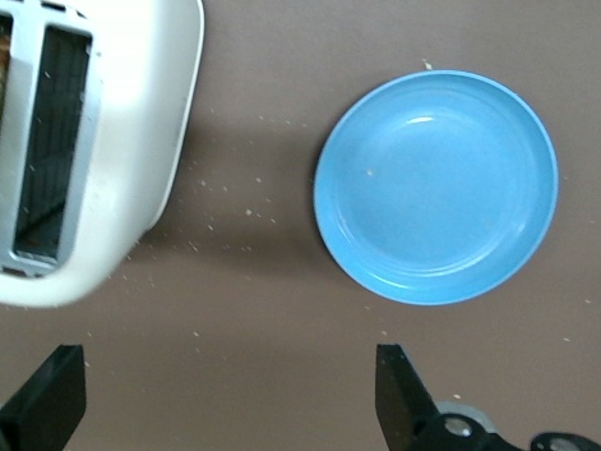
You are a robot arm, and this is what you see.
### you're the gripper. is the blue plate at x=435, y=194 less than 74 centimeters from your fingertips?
Yep.

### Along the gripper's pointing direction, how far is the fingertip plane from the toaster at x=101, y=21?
In the gripper's forward direction, the gap from the tips to the toaster at x=101, y=21 measures 0.094 meters.

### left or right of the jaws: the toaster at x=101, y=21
Relative to the end effector, the toaster at x=101, y=21 falls on the left.

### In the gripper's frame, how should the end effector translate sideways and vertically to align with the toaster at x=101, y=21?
The in-plane displacement from the gripper axis to the toaster at x=101, y=21 amounts to 0.071 meters left and 0.128 meters up.

